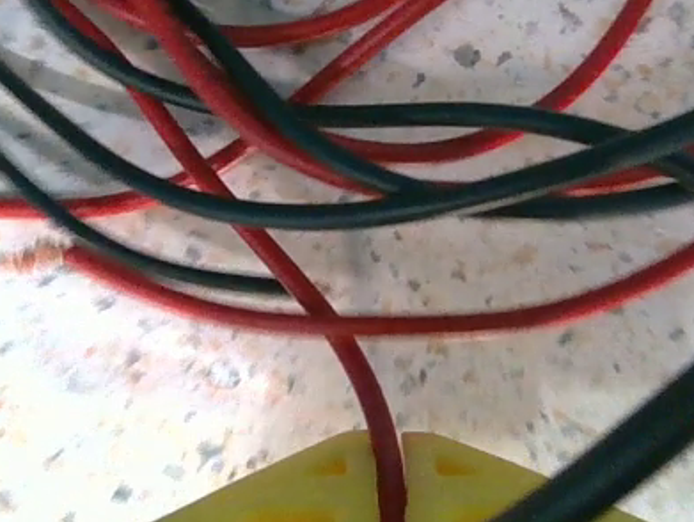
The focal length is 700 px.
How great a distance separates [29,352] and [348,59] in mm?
70

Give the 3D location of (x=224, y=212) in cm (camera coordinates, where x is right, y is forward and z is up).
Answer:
(-1.6, 9.1, 0.6)

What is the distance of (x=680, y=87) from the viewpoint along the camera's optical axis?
9.5 centimetres

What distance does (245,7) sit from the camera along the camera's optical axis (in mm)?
102

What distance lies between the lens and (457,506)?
0.238 ft

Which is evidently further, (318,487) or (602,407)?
(602,407)

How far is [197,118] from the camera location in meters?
0.106

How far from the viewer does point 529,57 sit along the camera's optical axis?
0.319ft

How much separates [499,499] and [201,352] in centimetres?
5.6

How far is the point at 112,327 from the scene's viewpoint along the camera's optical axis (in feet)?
0.374

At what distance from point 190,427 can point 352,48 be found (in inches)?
2.56

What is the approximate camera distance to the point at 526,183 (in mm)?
75

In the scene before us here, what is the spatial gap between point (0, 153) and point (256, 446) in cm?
6.1

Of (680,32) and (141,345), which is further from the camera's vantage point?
(141,345)

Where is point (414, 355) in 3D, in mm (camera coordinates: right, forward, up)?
(10, 108, -14)

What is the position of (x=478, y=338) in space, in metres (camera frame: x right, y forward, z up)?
(0.020, 0.105, -0.012)

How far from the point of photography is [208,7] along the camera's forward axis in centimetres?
10.2

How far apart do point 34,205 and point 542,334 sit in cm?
8.0

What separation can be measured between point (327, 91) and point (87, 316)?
0.053 m

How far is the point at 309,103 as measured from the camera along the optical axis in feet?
0.332

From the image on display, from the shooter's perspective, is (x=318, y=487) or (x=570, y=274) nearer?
(x=318, y=487)
